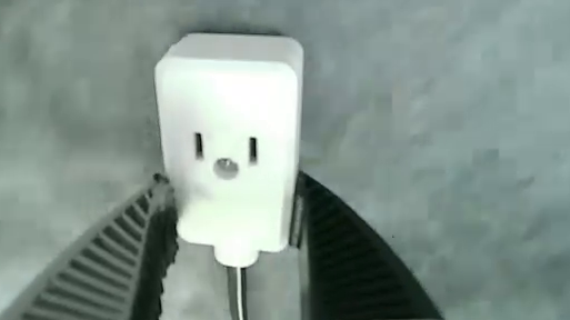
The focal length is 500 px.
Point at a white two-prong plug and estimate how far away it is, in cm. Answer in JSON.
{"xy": [229, 90], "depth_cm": 9.8}
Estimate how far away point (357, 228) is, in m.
0.104
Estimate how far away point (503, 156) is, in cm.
12.2
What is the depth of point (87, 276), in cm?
9.0
